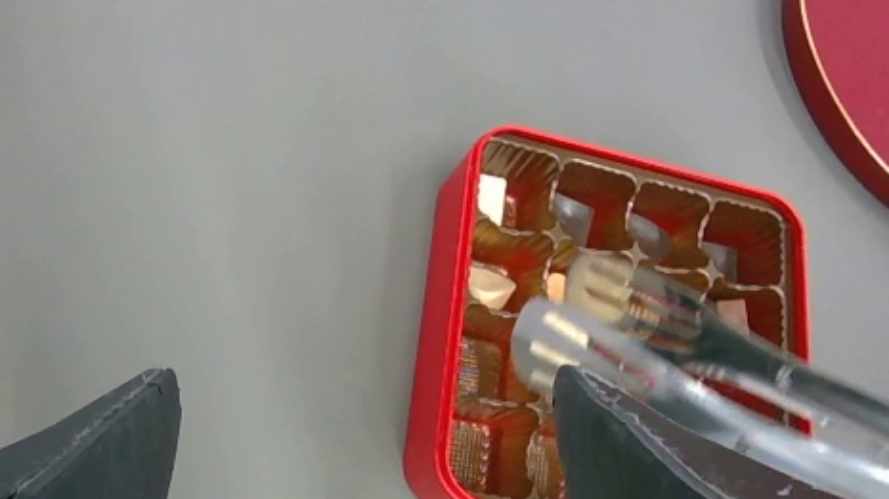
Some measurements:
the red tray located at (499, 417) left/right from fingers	0.07 meters right
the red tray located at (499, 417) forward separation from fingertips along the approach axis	0.10 meters
